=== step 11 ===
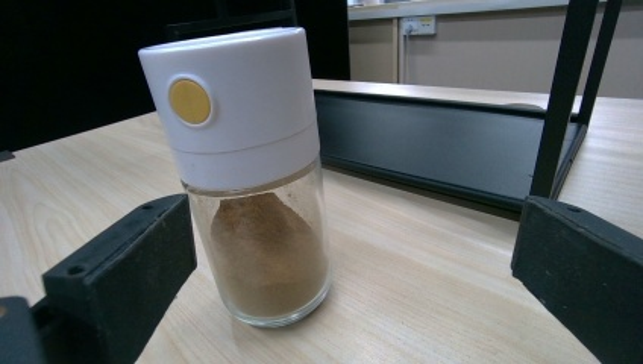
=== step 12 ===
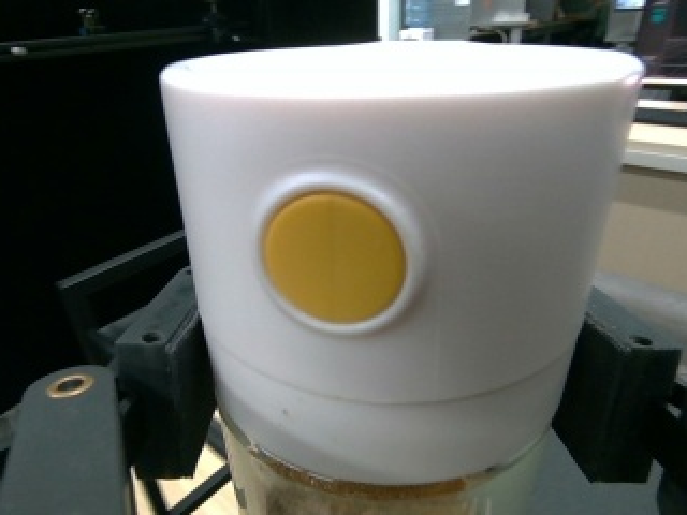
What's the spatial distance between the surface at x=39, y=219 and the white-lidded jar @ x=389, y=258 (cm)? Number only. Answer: 131.5
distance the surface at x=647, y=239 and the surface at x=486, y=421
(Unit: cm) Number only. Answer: 161.8
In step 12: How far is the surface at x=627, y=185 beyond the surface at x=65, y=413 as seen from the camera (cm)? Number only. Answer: 133.7
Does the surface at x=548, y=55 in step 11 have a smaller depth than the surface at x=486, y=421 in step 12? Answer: No.
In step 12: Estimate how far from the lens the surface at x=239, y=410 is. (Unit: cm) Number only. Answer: 6.7
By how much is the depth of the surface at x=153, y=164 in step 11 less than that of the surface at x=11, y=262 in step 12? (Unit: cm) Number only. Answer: 69.5
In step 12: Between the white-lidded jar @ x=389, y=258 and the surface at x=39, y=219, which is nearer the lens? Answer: white-lidded jar @ x=389, y=258
